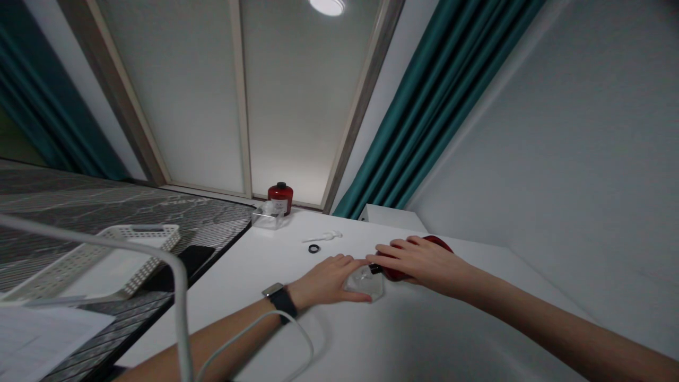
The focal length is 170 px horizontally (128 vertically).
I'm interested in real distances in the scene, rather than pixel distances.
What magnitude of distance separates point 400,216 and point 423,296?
2.988 ft

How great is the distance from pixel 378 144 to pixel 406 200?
25.27 inches

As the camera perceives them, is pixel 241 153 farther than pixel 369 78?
Yes

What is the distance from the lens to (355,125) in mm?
1105

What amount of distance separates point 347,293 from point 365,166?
1.03 metres

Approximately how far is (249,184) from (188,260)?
1.32m

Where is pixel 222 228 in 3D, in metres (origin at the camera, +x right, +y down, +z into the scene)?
(-0.486, 0.193, 0.696)

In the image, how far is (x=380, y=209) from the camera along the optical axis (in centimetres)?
126.3

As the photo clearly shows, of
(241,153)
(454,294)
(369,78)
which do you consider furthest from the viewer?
(241,153)

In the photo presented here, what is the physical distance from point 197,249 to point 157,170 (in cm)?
183.6

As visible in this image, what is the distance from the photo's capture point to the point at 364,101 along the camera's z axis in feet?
3.30

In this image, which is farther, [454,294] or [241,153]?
[241,153]

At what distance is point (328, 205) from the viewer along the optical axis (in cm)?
159.9

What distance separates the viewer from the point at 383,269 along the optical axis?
291mm

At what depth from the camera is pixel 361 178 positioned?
123.8cm

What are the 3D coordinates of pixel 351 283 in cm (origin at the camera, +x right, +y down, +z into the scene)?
(2.3, 22.6, 31.5)

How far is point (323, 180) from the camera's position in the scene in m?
1.71

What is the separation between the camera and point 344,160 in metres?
1.26

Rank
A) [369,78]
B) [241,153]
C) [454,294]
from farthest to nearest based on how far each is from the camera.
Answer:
[241,153]
[369,78]
[454,294]

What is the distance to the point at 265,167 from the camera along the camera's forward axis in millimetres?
1539

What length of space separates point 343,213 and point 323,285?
118.7 cm

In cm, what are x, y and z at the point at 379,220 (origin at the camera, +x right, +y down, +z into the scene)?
(28.3, 25.3, 116.1)
